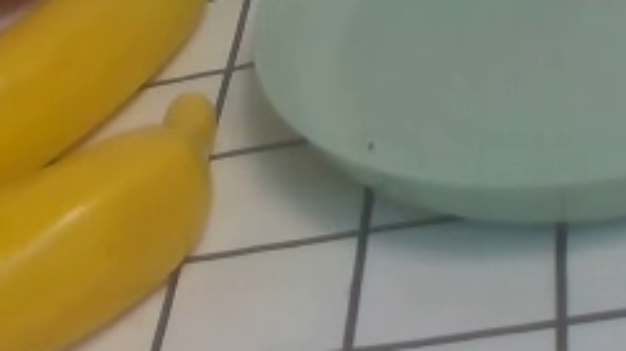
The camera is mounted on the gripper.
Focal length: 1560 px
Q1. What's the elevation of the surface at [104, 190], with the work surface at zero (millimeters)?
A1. Approx. 32 millimetres

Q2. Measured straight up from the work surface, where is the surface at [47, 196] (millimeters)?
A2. Approx. 34 millimetres

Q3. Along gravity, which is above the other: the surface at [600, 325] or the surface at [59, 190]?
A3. The surface at [59, 190]

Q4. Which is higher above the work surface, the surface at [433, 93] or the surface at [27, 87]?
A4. The surface at [27, 87]

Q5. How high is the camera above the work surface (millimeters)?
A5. Approx. 239 millimetres

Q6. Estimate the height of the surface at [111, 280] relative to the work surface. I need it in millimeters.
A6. Approx. 16 millimetres

